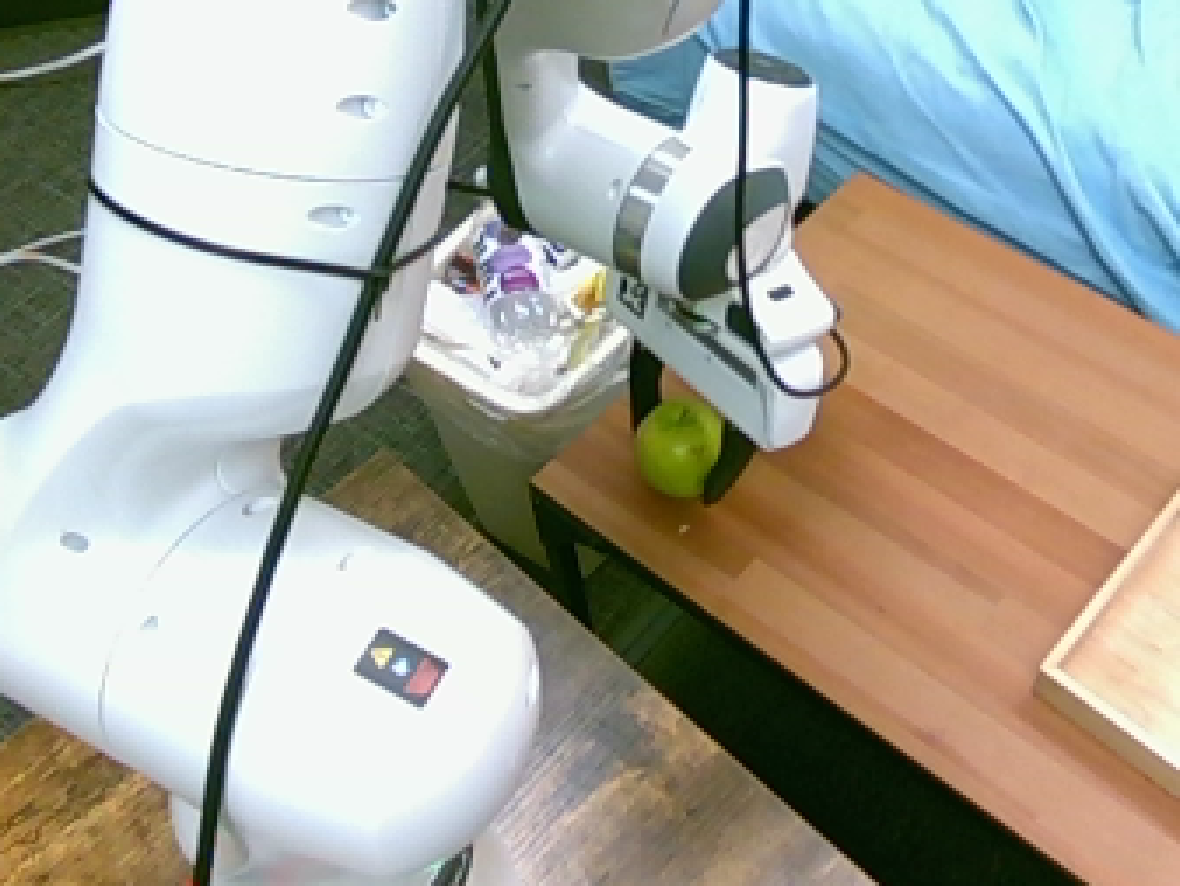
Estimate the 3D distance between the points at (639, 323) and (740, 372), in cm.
11.2
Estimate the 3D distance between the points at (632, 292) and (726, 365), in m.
0.11
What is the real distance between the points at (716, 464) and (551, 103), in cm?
34.4
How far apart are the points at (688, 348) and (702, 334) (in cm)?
1.9
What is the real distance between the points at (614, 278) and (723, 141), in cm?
24.2
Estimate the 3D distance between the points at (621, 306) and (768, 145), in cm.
24.5
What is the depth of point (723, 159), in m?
0.84
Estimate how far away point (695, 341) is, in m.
1.00
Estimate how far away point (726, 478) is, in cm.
103.1
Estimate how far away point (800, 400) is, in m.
0.95
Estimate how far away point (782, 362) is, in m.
0.93
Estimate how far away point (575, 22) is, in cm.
68.1
